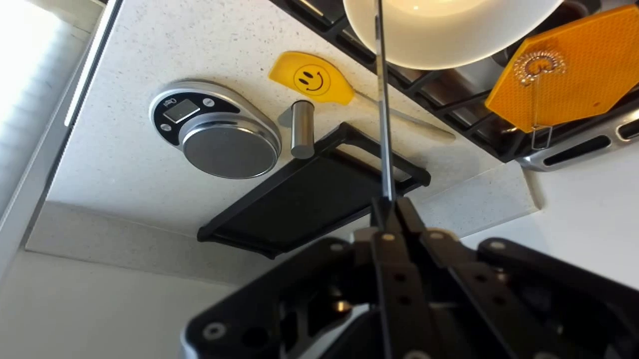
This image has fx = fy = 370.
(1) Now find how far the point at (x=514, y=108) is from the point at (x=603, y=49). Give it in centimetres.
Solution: 10.6 centimeters
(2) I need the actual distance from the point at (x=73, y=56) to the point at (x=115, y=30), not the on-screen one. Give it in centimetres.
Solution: 70.0 centimeters
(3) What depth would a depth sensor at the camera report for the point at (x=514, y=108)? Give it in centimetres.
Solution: 47.3 centimeters
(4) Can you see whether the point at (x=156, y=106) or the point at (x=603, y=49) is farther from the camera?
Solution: The point at (x=156, y=106)
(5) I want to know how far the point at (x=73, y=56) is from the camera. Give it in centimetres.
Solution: 96.4 centimeters
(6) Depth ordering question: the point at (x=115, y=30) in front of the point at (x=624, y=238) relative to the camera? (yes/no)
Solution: Yes
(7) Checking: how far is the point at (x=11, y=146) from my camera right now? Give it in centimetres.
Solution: 80.4 centimeters
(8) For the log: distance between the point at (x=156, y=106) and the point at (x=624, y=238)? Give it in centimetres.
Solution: 68.2 centimeters
